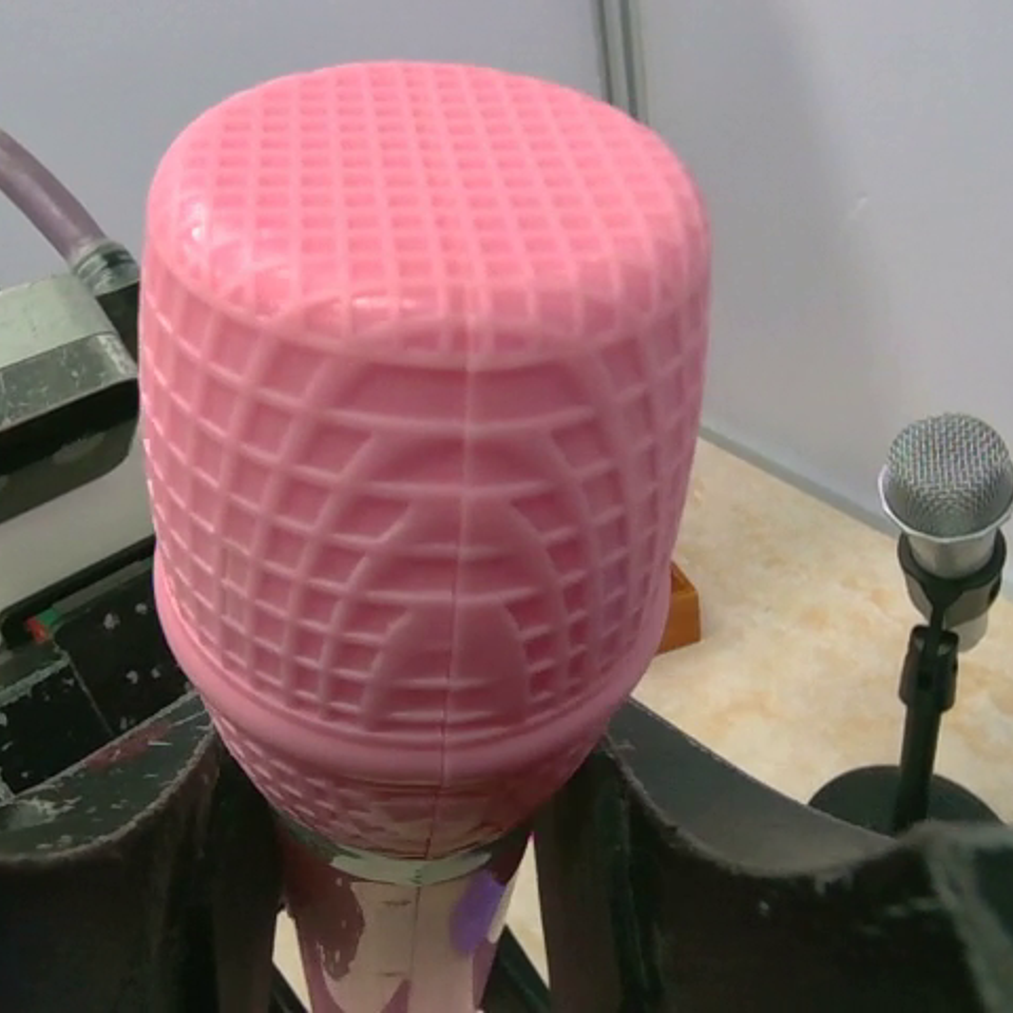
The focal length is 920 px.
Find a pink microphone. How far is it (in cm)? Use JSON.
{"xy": [425, 262], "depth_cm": 5.8}
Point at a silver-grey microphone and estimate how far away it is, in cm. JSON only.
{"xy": [946, 484], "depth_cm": 33.6}
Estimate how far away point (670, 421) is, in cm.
6.8
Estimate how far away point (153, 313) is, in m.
0.066
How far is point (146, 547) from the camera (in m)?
0.186
